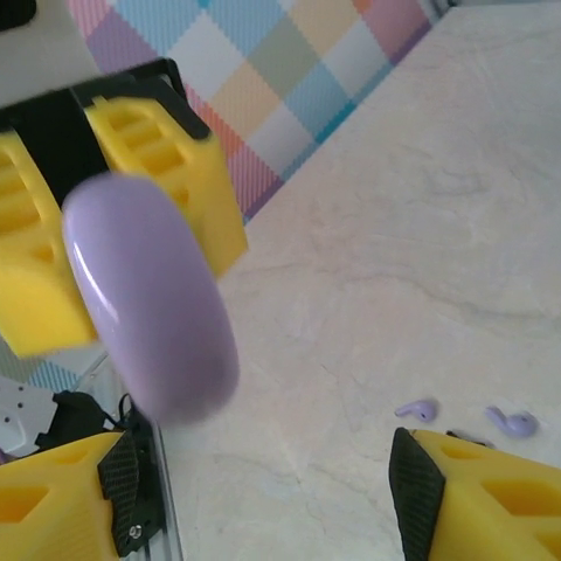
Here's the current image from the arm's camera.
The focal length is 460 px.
[request] How far does the lavender earbud located at (521,426) sit from the gripper fingertips?
(A) 17.8 centimeters (B) 28.6 centimeters
[reply] B
